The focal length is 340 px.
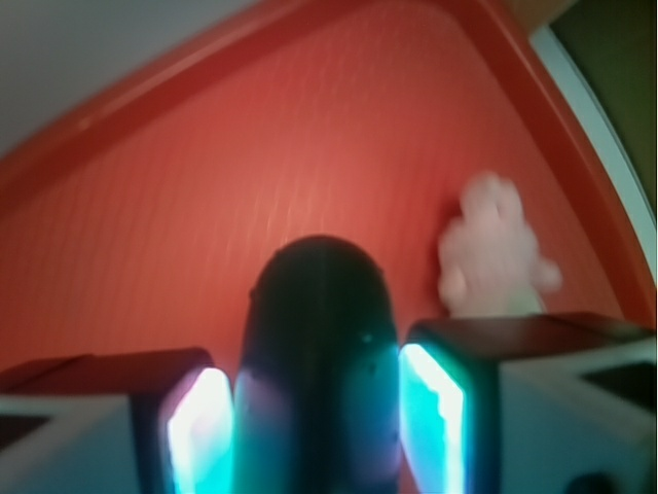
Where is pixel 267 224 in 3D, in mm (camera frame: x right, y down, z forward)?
(-23, -14, 177)

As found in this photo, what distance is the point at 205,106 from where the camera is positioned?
17.5 centimetres

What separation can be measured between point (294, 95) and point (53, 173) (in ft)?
0.433

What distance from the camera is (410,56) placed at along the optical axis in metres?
0.183

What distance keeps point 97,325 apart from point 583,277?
0.275m

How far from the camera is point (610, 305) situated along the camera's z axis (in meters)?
0.190

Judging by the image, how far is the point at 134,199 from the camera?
17.2cm

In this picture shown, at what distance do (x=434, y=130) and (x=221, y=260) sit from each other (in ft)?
0.444

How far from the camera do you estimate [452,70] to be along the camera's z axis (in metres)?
0.185

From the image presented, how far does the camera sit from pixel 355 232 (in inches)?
7.07

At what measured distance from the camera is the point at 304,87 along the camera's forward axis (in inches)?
7.04

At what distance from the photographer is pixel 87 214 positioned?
0.170 meters

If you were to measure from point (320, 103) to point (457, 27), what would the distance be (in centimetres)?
9.3

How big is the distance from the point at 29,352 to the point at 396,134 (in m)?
0.228

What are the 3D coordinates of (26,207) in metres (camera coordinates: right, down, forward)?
(-0.149, -0.023, 0.165)

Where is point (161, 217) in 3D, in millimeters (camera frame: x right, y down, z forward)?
(-78, -18, 174)

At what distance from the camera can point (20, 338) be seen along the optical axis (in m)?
0.166
